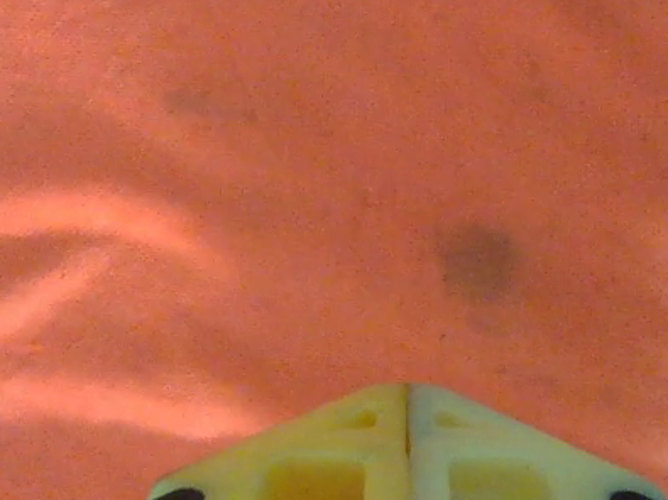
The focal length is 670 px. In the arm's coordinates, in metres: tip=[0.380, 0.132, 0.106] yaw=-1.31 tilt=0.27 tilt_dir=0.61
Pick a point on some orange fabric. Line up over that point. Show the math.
Orange fabric: at (286, 95)
Where the gripper would land: (436, 236)
Offset right in the picture ≈ -0.040 m
Offset up in the picture ≈ 0.037 m
Picture right, in the arm's axes = (cos(yaw), sin(yaw)) = (cos(-1.31), sin(-1.31)) = (0.258, -0.966)
Picture up, in the arm's axes = (-sin(yaw), cos(yaw)) = (0.966, 0.258)
Move = offset right × picture right + offset up × picture up = -0.040 × (0.258, -0.966) + 0.037 × (0.966, 0.258) = (0.025, 0.048) m
New position = tip + move = (0.380, 0.132) + (0.025, 0.048) = (0.405, 0.180) m
Length of the move = √(0.025² + 0.048²) = 0.054 m
Lined up already (within 0.02 m)? 0.054 ≥ 0.02, so no
